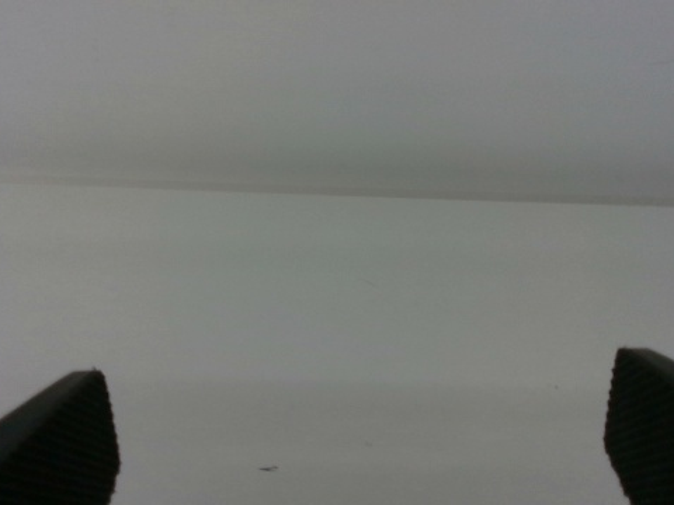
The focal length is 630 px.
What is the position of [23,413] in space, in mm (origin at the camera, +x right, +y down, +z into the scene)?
(-50, 26, 102)

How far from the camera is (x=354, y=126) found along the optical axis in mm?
629

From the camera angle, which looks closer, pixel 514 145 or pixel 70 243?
pixel 70 243

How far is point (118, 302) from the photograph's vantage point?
1.437 ft

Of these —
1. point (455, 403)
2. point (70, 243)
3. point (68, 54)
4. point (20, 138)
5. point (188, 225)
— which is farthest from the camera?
point (20, 138)

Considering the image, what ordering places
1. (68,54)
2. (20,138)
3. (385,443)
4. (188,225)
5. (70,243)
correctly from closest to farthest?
(385,443) < (70,243) < (188,225) < (68,54) < (20,138)

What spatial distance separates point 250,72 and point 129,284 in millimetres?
249

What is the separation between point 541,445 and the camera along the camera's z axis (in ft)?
1.22

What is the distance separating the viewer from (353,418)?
37.2 cm

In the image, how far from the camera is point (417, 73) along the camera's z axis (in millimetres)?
597

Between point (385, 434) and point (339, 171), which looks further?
point (339, 171)

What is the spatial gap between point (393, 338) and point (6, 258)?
288 millimetres

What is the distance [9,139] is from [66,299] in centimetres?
28.5

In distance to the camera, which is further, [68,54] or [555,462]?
[68,54]

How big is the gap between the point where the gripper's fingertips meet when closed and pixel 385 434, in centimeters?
25.8

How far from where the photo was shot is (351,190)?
670mm

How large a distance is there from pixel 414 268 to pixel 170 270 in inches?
7.37

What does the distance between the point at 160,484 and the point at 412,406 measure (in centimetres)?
15.0

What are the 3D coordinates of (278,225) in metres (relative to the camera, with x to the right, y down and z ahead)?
(-0.049, -0.023, 0.538)

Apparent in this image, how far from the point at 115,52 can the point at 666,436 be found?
592mm

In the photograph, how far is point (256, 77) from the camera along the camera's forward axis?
0.60 m

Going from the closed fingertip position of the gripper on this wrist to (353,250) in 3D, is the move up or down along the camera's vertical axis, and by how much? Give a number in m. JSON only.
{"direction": "up", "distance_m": 0.033}

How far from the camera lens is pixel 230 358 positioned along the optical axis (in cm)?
40.1

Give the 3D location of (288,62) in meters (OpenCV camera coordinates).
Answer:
(-0.045, -0.177, 0.593)

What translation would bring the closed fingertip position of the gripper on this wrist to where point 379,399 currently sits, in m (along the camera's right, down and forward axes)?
(0.019, 0.058, 0.267)

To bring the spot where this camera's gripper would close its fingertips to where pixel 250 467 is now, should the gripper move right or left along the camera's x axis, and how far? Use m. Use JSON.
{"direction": "left", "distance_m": 0.053}

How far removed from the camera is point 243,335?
1.375 ft
